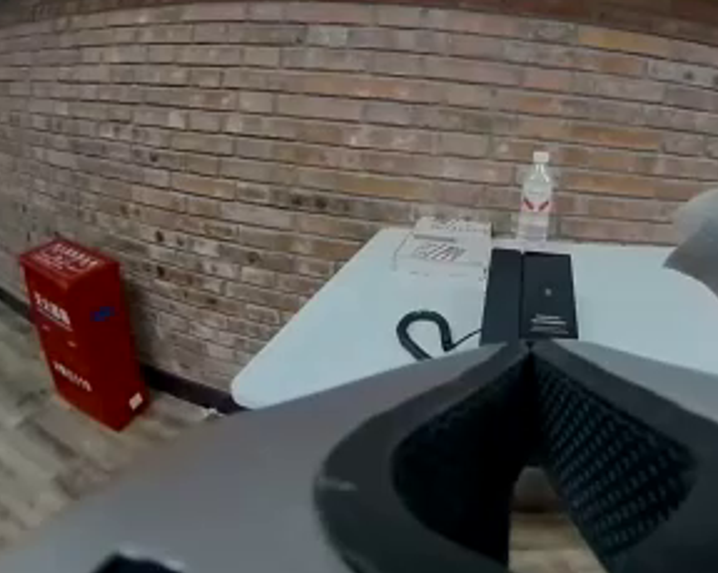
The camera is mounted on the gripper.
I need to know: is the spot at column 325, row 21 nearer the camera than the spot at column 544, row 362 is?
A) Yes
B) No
B

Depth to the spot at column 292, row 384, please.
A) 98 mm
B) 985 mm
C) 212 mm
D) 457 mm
D

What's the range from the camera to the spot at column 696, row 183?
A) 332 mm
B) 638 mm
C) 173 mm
B

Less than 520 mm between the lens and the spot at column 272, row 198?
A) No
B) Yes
A

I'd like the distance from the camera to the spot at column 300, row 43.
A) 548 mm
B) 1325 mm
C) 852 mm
C

